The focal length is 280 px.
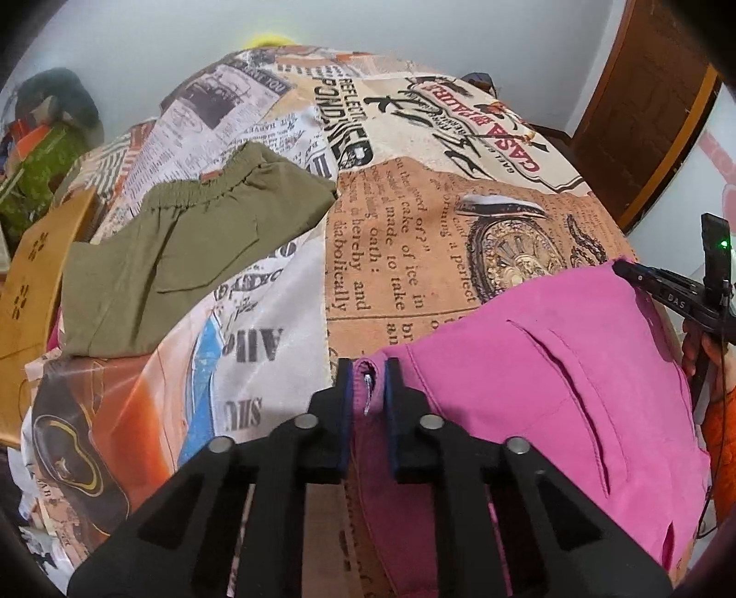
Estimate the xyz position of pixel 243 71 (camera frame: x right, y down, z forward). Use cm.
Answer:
(-22.3, -40.0, 34.3)

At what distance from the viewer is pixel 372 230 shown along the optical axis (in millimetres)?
172

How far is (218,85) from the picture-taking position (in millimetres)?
337

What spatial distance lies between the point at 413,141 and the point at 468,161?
0.221 feet

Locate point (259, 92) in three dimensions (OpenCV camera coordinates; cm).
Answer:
(-17.7, -32.6, 34.0)

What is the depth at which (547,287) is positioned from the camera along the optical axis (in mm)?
165

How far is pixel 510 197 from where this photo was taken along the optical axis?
0.228 m

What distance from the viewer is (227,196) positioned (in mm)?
273

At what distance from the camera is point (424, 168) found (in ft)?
0.737

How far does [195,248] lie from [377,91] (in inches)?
15.28

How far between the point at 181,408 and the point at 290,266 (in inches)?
4.51

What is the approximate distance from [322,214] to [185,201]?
0.185 meters

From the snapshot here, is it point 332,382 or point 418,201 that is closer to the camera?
point 332,382

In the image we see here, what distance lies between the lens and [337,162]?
0.807ft

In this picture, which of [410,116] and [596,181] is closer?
[410,116]

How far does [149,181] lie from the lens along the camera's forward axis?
0.930 ft

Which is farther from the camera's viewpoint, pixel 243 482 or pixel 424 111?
pixel 424 111

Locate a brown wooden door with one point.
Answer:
(644, 105)
